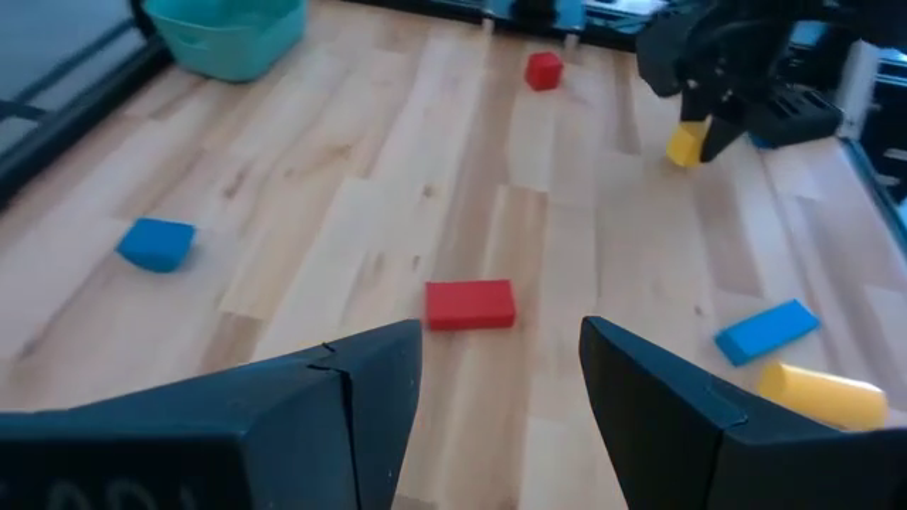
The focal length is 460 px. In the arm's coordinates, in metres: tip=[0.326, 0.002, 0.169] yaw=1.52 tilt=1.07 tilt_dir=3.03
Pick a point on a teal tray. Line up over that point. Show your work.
Teal tray: pixel (226, 33)
Going straight down, the gripper lands: below the image
Error right in the image ≈ -0.214 m
Error up in the image ≈ 0.376 m
Image right, in the arm's axes = (cos(yaw), sin(yaw)) = (cos(1.52), sin(1.52)) = (0.051, 0.999)
Image up, in the arm's axes = (-sin(yaw), cos(yaw)) = (-0.999, 0.051)
Move = error right · image right + error up · image up = -0.214 · (0.051, 0.999) + 0.376 · (-0.999, 0.051) = (-0.387, -0.195) m
Target = tip + move = (0.326, 0.002) + (-0.387, -0.195) = (-0.061, -0.193) m
Length of the move = √((-0.387)² + (-0.195)²) = 0.433 m
Lined up to begin with (within 0.02 m)? 0.433 ≥ 0.02, so no
